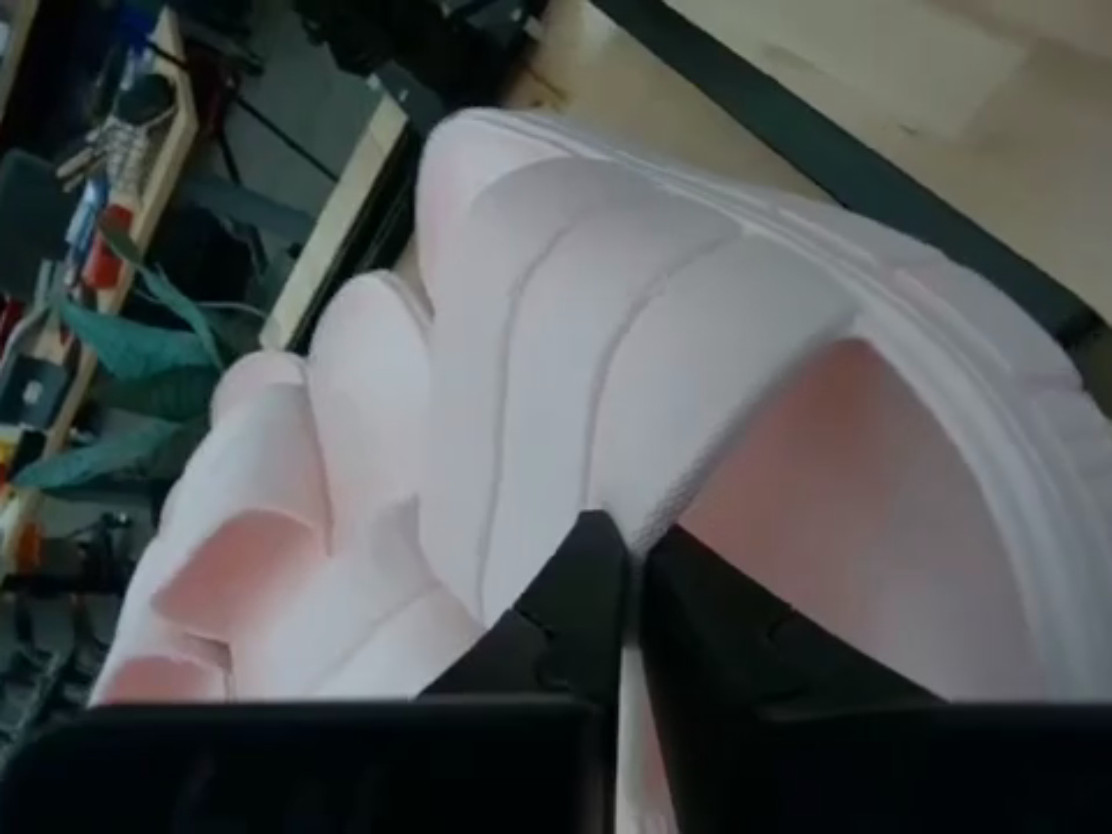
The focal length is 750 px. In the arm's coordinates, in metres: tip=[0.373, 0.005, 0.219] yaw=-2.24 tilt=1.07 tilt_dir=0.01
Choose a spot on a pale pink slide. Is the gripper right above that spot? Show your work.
Pale pink slide: at (723, 408)
Spot straight below the gripper: (1106, 655)
Gap right in the picture ≈ 0.023 m, ignoring height (the point only appears left of the landing spot because of the viewpoint)
Gap up in the picture ≈ 0.013 m
Picture right, in the arm's axes = (cos(yaw), sin(yaw)) = (cos(-2.24), sin(-2.24)) = (-0.620, -0.784)
Picture up, in the arm's axes = (-sin(yaw), cos(yaw)) = (0.784, -0.620)
Move = gap right · picture right + gap up · picture up = 0.023 · (-0.620, -0.784) + 0.013 · (0.784, -0.620) = (-0.004, -0.026) m
Goal = tip + move = (0.373, 0.005) + (-0.004, -0.026) = (0.369, -0.021) m
Length of the move = √((-0.004)² + (-0.026)²) = 0.026 m
Lined up (within 0.02 m)? 0.026 ≥ 0.02, so no
